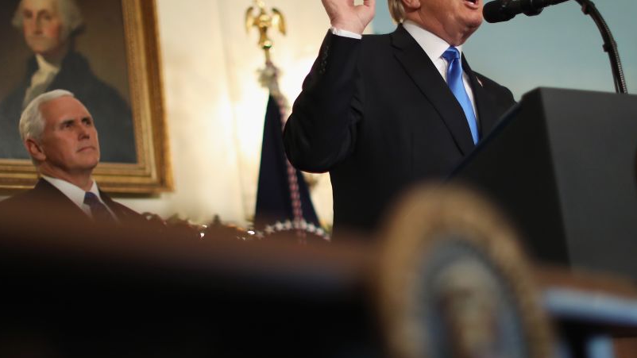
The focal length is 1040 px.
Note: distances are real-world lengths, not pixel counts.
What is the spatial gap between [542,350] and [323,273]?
211mm

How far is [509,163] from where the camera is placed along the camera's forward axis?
4.81ft

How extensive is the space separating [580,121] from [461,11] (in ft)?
3.09

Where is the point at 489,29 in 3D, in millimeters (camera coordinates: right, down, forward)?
(1366, -1192, 8289)

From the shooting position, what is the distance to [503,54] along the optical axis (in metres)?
8.28

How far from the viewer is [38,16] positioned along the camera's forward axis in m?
5.13

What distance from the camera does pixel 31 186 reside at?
4734 mm

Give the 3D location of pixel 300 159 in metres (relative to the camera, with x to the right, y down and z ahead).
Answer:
(-0.03, -0.04, 1.92)

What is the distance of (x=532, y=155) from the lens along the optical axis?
143 cm

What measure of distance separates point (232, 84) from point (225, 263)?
15.7 feet

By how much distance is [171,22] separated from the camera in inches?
214

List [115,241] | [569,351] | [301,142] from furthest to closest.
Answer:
[301,142] → [569,351] → [115,241]

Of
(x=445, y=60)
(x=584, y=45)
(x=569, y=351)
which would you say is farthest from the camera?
(x=584, y=45)

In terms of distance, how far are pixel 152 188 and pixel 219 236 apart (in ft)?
14.4

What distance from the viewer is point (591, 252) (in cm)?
135

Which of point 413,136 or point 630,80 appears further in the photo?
point 630,80

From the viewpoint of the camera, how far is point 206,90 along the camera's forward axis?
5391mm

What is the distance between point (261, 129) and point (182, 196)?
0.55 metres

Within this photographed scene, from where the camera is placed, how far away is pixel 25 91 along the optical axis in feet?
16.3

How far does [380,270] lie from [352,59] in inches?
43.9

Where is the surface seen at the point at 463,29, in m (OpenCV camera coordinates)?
(0.33, -0.34, 2.36)

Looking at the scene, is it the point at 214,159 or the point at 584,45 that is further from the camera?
the point at 584,45
